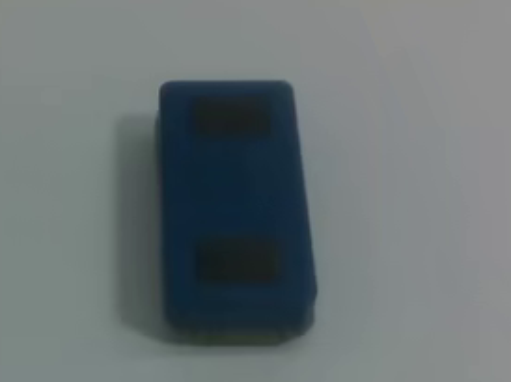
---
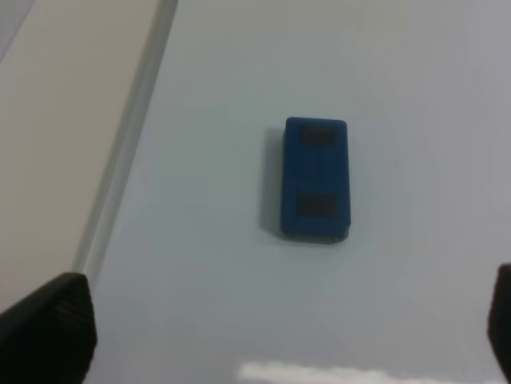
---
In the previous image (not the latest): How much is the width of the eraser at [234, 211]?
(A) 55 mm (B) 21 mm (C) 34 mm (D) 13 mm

(A)

